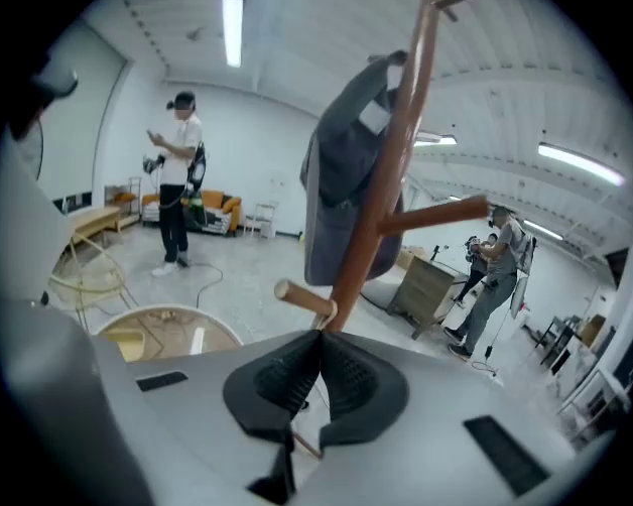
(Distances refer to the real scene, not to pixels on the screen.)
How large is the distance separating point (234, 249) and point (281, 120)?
3.154 meters

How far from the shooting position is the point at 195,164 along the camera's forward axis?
1.221 meters

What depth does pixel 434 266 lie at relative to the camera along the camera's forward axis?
1.425m

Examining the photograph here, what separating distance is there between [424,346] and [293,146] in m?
4.567

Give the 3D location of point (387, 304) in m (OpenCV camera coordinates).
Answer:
(0.959, 0.700, 1.901)

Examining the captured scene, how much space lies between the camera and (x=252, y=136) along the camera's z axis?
2.898m

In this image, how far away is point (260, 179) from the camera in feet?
11.058

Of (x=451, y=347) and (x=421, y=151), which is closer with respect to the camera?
(x=451, y=347)

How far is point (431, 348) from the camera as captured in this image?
4.594 feet

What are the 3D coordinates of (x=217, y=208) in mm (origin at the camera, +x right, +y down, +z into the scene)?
(-2194, -1000, 3026)

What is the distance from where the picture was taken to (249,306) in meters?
1.368

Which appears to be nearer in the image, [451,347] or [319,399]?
[319,399]

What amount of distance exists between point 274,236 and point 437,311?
360.3cm

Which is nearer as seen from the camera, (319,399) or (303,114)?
(319,399)

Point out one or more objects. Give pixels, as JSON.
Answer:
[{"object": "low peg", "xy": [302, 298]}]

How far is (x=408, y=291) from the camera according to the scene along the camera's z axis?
1666 mm

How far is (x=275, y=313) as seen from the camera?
139.4cm

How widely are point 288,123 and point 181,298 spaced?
4.048 m
